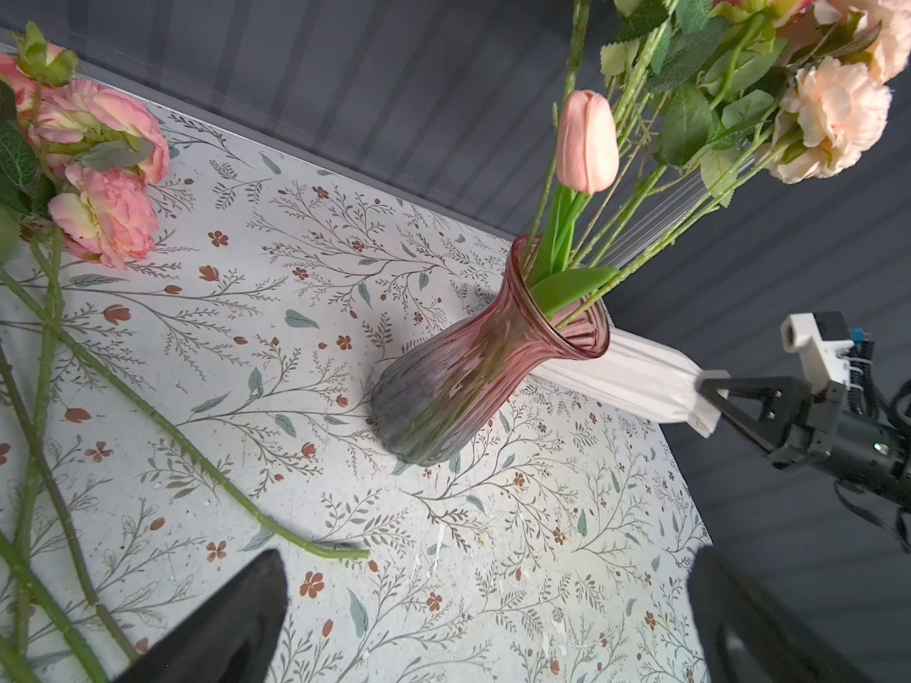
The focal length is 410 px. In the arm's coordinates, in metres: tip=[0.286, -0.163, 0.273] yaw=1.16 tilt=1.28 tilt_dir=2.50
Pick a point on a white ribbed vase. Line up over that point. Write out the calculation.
White ribbed vase: pixel (618, 375)
Going straight down, the gripper lands at: (221, 677)
Offset right in the image ~ 0.256 m
Offset up in the image ~ 0.231 m
Image right, in the arm's axes = (cos(yaw), sin(yaw)) = (cos(1.16), sin(1.16)) = (0.399, 0.917)
Image up, in the arm's axes = (-sin(yaw), cos(yaw)) = (-0.917, 0.399)
Move = offset right * image right + offset up * image up = 0.256 * (0.399, 0.917) + 0.231 * (-0.917, 0.399) = (-0.110, 0.327) m
Target = tip + move = (0.286, -0.163) + (-0.110, 0.327) = (0.176, 0.164) m
Length of the move = sqrt((-0.110)**2 + 0.327**2) = 0.345 m
Lined up before the move (within 0.02 m)? 0.345 >= 0.02, so no
